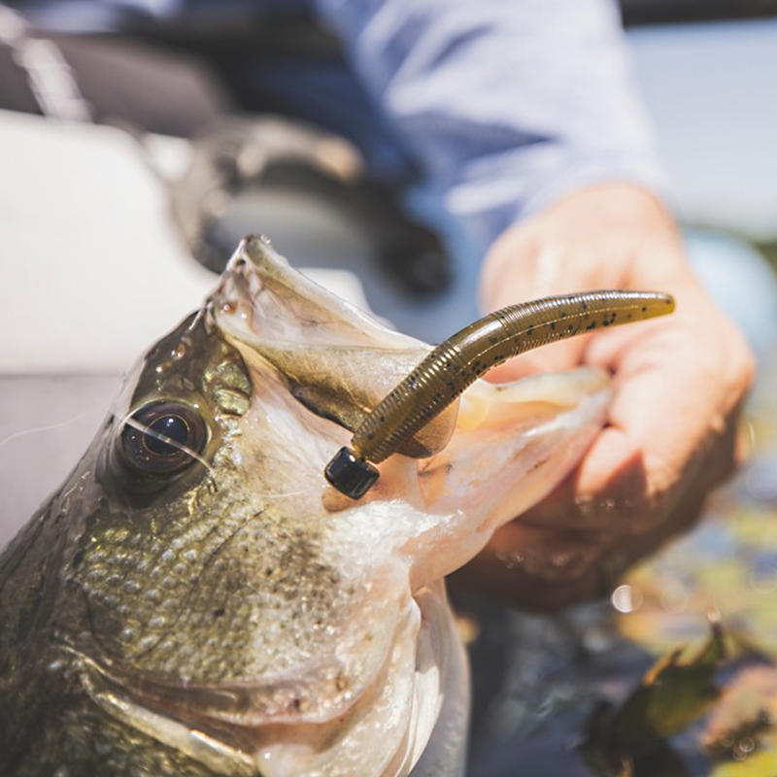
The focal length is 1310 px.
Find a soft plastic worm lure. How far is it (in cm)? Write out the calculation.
Position in the image: (473, 364)
Opposite edges: (324, 472), (668, 294)
Span in the image = sqrt((668 - 324)^2 + (472 - 294)^2) = 387 px
True span ≈ 6.8 cm
Depth = focal length * true span / span in the image = 1310 * 6.8 / 387 = 23.0 cm
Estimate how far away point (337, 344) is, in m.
0.243
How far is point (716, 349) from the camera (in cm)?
32.2
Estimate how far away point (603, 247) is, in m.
0.343
